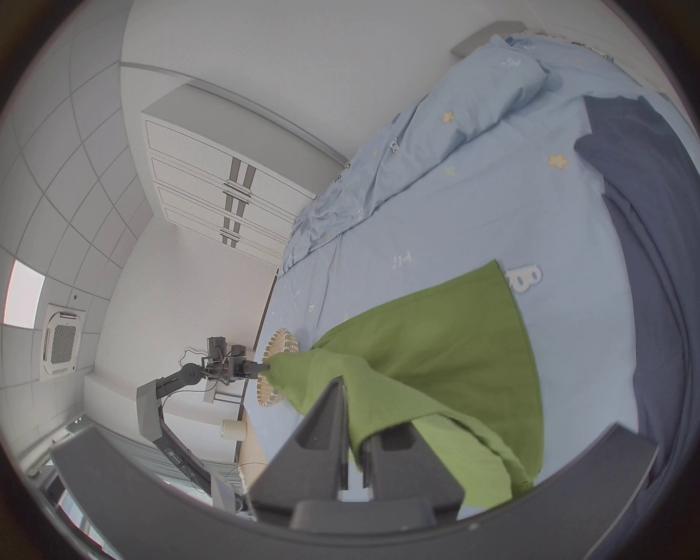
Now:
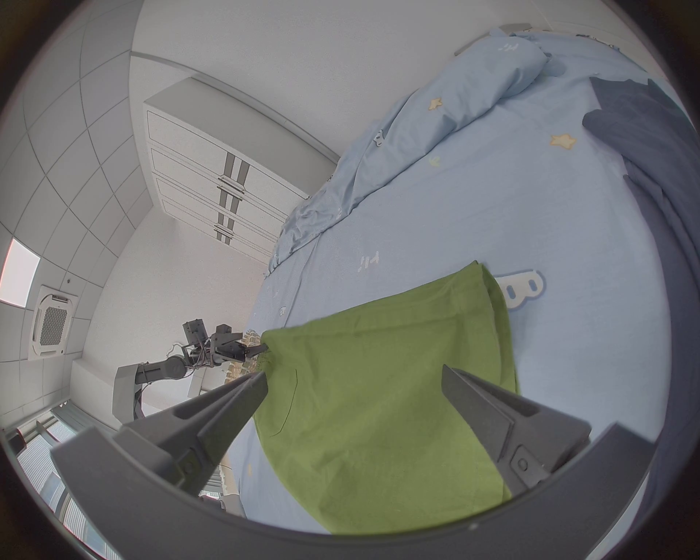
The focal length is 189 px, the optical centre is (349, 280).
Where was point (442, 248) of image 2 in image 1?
[466, 249]
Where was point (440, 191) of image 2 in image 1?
[459, 200]
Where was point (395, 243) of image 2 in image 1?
[424, 244]
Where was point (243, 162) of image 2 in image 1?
[249, 166]
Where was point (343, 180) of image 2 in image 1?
[360, 183]
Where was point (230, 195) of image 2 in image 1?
[236, 199]
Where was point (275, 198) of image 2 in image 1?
[282, 200]
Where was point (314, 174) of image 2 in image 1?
[319, 174]
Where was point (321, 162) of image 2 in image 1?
[326, 163]
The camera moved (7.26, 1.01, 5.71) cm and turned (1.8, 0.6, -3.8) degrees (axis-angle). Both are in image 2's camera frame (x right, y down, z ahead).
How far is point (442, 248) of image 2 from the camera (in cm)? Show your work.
In image 1: (466, 249)
Lens distortion: too large to triangulate
Depth ≈ 21.3 cm
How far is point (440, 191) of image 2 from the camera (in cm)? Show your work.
In image 1: (459, 200)
Lens distortion: too large to triangulate
Depth ≈ 25.5 cm
